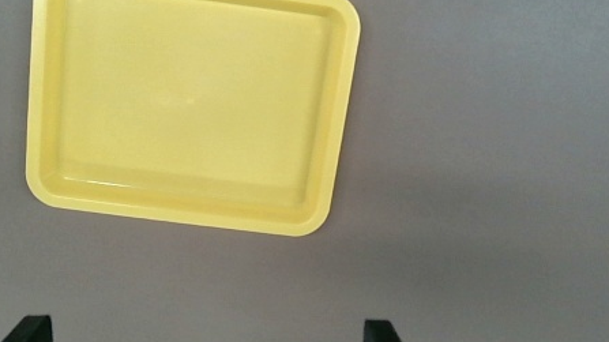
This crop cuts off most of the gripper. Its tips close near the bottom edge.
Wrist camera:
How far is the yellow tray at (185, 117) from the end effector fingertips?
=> 17.1 in
